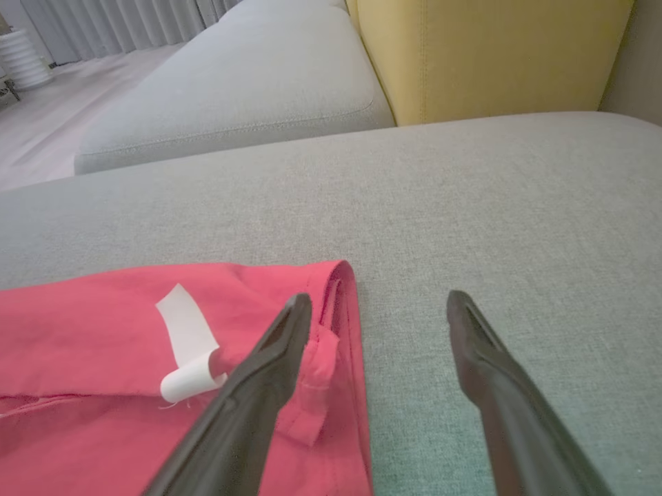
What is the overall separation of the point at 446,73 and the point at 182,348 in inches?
18.88

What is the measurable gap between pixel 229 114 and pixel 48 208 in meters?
0.313

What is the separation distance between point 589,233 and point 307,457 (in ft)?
0.735

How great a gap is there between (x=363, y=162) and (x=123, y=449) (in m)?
0.274

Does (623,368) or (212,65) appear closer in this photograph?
(623,368)

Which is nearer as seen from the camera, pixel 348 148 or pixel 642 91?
pixel 348 148

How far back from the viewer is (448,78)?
1.548ft

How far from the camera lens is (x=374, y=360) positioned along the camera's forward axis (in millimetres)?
173

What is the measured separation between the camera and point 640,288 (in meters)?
0.175

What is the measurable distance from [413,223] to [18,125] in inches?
107.47

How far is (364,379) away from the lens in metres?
0.165

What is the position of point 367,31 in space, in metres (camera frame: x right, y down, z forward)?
(0.095, -0.543, 0.883)

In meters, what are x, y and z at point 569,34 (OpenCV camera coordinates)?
(0.313, -0.283, 0.425)

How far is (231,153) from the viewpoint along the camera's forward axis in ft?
1.320

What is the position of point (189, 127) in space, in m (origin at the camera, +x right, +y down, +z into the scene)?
(-0.225, -0.194, 0.593)

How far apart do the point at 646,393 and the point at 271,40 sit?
99.7 cm

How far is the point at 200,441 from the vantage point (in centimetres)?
6.2

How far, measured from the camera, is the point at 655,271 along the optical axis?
7.19 inches

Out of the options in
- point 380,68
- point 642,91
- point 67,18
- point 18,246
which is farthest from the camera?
point 67,18

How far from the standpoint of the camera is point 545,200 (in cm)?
24.5

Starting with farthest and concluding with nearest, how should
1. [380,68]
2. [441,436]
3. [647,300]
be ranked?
[380,68] > [647,300] > [441,436]

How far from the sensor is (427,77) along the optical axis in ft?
1.591
